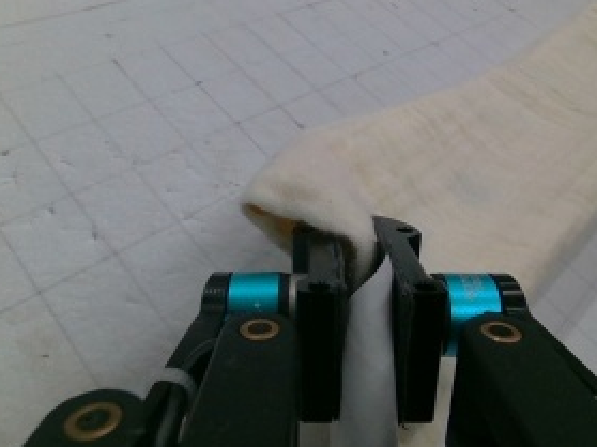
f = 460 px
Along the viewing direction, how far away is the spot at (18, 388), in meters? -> 0.101 m.
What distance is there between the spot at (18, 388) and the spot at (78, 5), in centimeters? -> 14.8 cm.
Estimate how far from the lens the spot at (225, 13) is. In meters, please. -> 0.199 m.
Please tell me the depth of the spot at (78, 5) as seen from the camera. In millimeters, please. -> 182 mm.
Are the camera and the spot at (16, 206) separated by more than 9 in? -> Nope.
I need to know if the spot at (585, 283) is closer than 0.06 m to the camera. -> Nope.
